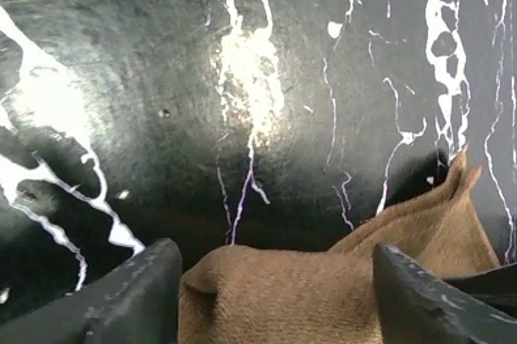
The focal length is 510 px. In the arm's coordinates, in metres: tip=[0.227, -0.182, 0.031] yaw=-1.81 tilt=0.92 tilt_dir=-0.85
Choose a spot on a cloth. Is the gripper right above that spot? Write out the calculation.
Cloth: at (279, 327)
Where the gripper would land: (259, 246)
Error right in the picture ≈ -0.007 m (as if seen from straight overhead; perspective puts the point's pixel right of the landing spot)
Error up in the picture ≈ -0.017 m
Picture right, in the arm's axes = (cos(yaw), sin(yaw)) = (cos(-1.81), sin(-1.81)) = (-0.237, -0.972)
Picture up, in the arm's axes = (-sin(yaw), cos(yaw)) = (0.972, -0.237)
Move = error right × picture right + error up × picture up = -0.007 × (-0.237, -0.972) + (-0.017) × (0.972, -0.237) = (-0.015, 0.011) m
Target = tip + move = (0.227, -0.182) + (-0.015, 0.011) = (0.212, -0.171) m
Length of the move = √((-0.015)² + 0.011²) = 0.019 m
Lined up (within 0.02 m)? 0.019 < 0.02, so yes
